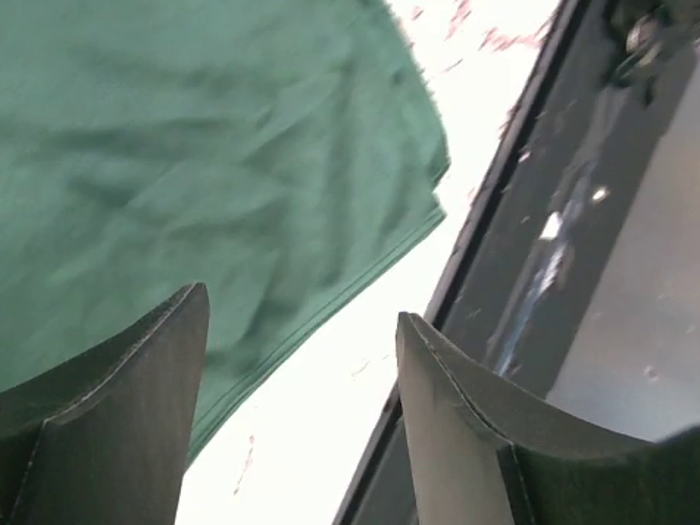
Point (206, 278) sits 225 millimeters from the camera.
From the lens, point (219, 327) is about 233 millimeters away.
In camera coordinates, point (415, 365) has a depth of 121 millimeters.
